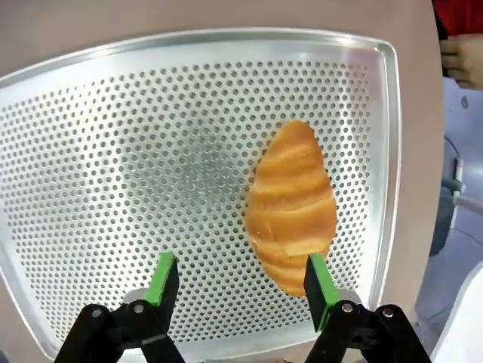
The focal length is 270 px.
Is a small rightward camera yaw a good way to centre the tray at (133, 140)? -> no
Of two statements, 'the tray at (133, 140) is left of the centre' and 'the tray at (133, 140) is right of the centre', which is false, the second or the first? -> the second
